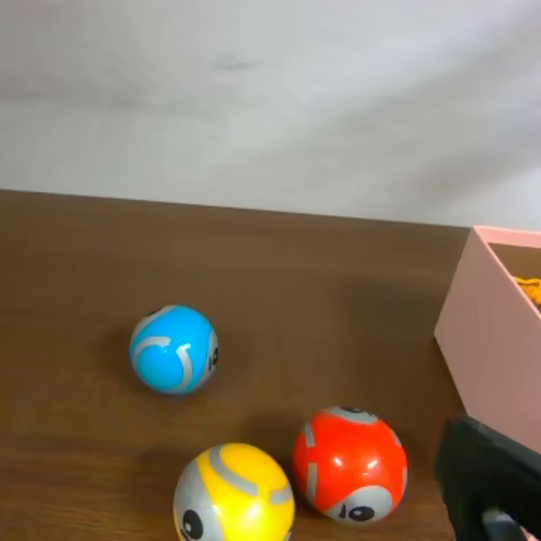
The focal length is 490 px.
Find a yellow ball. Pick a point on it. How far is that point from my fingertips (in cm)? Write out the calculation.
Where the fingertips would meet: pixel (204, 444), depth ≈ 9.5 cm
Yellow ball: pixel (233, 505), depth ≈ 21.8 cm
Forward = object depth - fingertip depth = 21.8 - 9.5 = 12.3 cm
Right of the fingertips ≈ 1.2 cm
Down from the fingertips ≈ 7.1 cm
Straight-line distance = √(forward² + right² + down²) = √(12.3² + 1.2² + 7.1²) = 14.3 cm
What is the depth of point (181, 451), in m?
0.302
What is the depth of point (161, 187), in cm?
63.8
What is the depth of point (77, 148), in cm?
62.4
